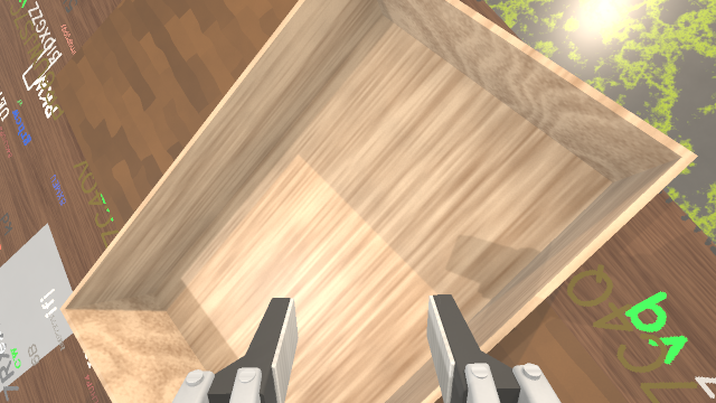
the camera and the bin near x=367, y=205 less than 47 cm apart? yes
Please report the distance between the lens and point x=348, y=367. The camera is separated from point x=348, y=367 by 23.2 cm.
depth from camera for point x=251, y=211 Point x=251, y=211 appears at a camera distance of 26.8 cm.
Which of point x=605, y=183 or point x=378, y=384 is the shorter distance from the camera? Checking point x=605, y=183 against point x=378, y=384, the one with less depth is point x=605, y=183.
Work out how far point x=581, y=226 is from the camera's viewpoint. The estimated depth of point x=581, y=226 from the camera is 17.2 cm.
